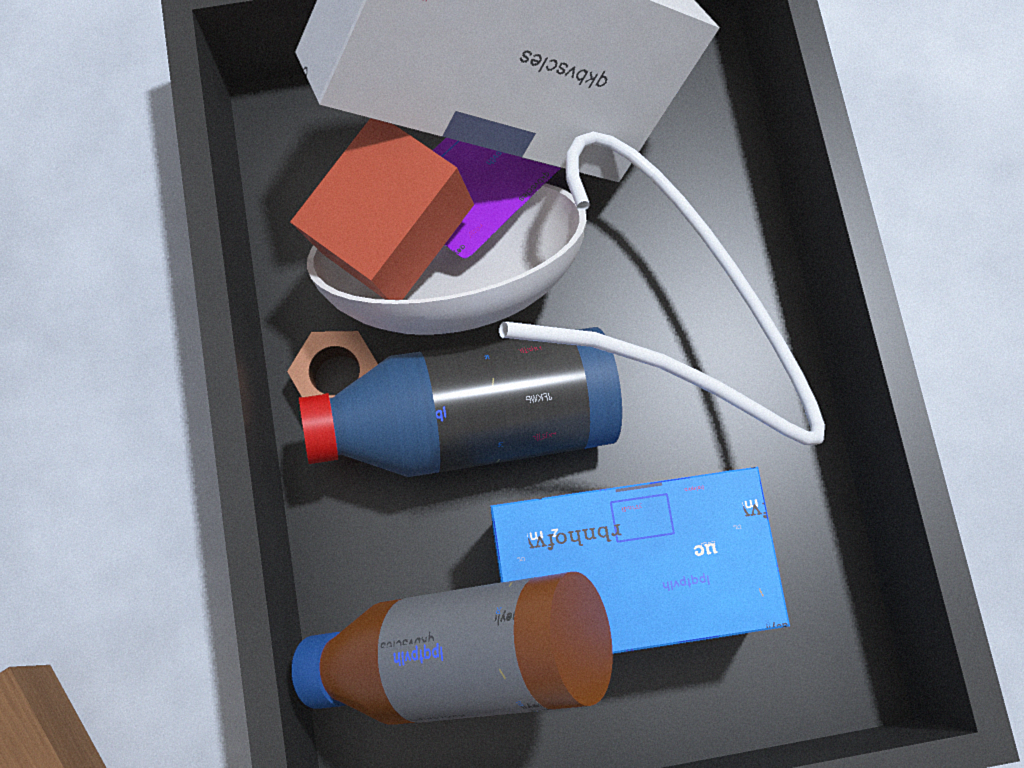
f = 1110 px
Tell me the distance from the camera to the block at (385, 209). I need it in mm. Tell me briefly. Approximately 473 mm.
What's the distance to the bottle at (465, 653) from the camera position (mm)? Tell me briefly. The depth is 404 mm.
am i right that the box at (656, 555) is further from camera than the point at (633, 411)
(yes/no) no
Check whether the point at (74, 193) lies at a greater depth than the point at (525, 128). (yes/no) yes
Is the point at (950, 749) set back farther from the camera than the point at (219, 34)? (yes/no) no
